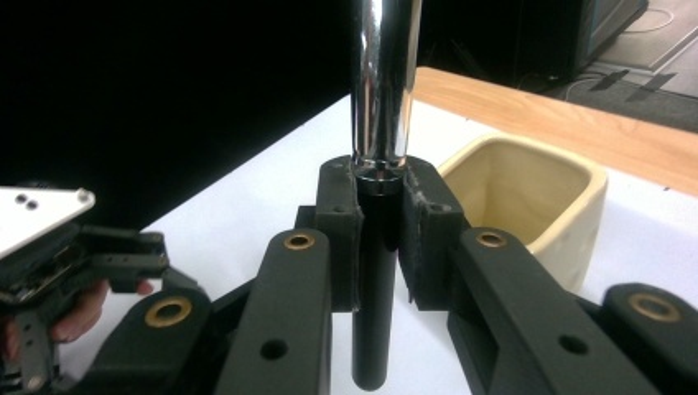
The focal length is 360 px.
At what distance from the camera does the spot at (425, 109) appear?
Options: 27in | 12in | 18in
18in
Tell me which of the spot at (558, 33) and the spot at (575, 170) sits nearer to the lens.
Options: the spot at (558, 33) | the spot at (575, 170)
the spot at (575, 170)
Depth estimate for the spot at (631, 239), please.
Options: 15in | 10in
10in
At what distance from the camera does the spot at (428, 318) appear?
Options: 11in | 7in
11in
